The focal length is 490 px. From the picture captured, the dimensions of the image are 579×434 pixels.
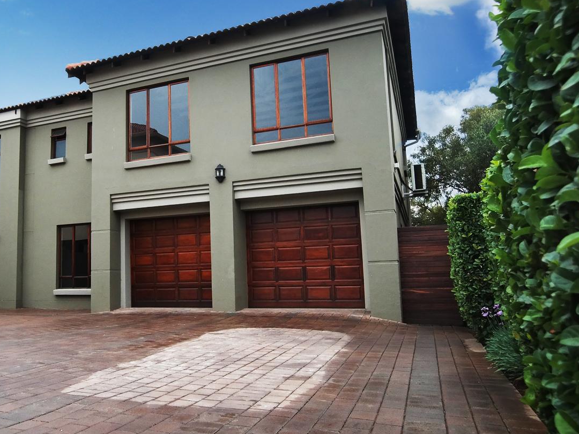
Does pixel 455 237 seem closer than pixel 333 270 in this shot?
Yes

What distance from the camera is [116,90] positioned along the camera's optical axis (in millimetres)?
13662

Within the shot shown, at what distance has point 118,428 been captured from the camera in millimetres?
3870

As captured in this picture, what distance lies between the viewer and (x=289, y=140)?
11770 millimetres

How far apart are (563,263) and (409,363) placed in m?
5.12

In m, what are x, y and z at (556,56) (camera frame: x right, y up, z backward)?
(0.96, 0.59, -1.84)

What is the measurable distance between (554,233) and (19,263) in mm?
16689

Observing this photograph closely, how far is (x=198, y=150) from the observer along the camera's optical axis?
41.4ft

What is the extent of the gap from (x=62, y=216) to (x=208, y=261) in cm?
559

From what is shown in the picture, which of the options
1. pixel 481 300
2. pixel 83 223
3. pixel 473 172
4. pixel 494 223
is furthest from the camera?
pixel 473 172

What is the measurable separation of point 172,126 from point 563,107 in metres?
12.3

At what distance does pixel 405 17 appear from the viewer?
12.1m

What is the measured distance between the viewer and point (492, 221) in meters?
4.02

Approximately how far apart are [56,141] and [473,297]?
44.5 ft

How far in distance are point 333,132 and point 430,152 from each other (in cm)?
2262

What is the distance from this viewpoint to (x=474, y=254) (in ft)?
26.6

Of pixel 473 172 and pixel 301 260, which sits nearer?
pixel 301 260

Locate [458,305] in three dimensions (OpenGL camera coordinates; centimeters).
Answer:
(315, -165, -973)

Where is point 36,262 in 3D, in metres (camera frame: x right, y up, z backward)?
(-8.32, -1.48, -15.31)

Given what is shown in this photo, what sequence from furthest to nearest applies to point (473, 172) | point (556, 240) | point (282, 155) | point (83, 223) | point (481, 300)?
point (473, 172) > point (83, 223) > point (282, 155) > point (481, 300) > point (556, 240)

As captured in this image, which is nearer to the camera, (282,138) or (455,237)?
(455,237)

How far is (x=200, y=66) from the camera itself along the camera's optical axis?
12724mm

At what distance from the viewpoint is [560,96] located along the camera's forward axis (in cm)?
171
